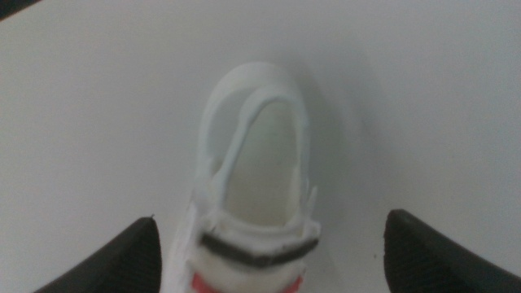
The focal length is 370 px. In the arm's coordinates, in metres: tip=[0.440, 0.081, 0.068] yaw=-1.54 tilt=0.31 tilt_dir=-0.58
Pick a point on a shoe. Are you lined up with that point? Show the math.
Shoe: pixel (254, 195)
Where the gripper would land: (251, 196)
Offset right in the image ≈ 0.001 m
Offset up in the image ≈ 0.000 m
Image right, in the arm's axes = (cos(yaw), sin(yaw)) = (cos(-1.54), sin(-1.54)) = (0.031, -1.000)
Image up, in the arm's axes = (-sin(yaw), cos(yaw)) = (1.000, 0.031)
Move = offset right · image right + offset up · image up = 0.001 · (0.031, -1.000) + 0.000 · (1.000, 0.031) = (0.000, -0.001) m
Target = tip + move = (0.440, 0.081) + (0.000, -0.001) = (0.440, 0.080) m
Distance to move = √(0.000² + (-0.001)²) = 0.001 m
Lined up (within 0.02 m)? 0.001 < 0.02, so yes
